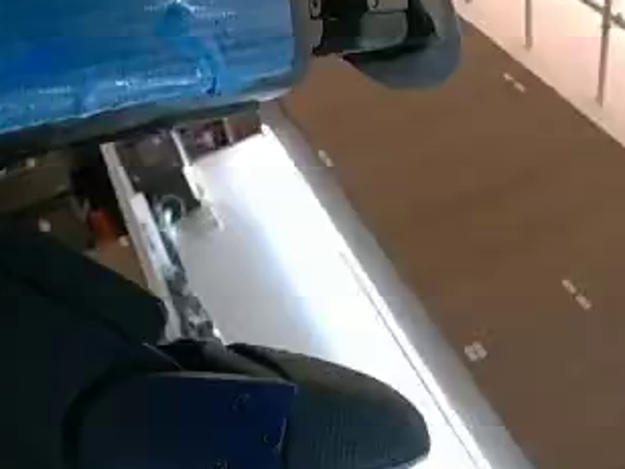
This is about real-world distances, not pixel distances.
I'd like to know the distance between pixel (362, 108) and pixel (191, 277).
0.89 meters
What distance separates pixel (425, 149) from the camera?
2.77 meters
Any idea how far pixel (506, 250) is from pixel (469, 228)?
0.15 meters
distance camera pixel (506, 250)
2.35 meters
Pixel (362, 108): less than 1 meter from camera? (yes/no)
No
